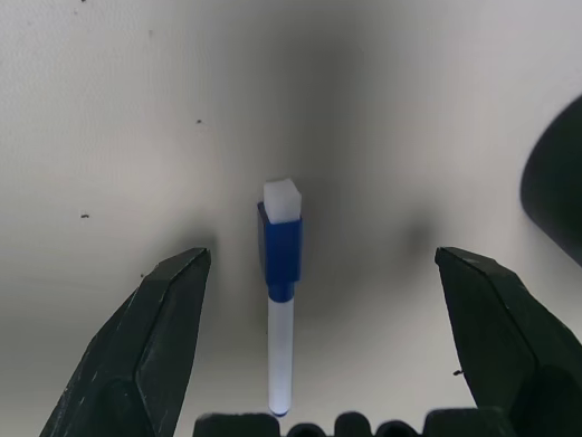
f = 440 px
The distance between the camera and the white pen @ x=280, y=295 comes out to 5.3 inches.
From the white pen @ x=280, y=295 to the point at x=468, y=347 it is 2.2 inches.
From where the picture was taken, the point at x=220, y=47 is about 3.9 inches away.
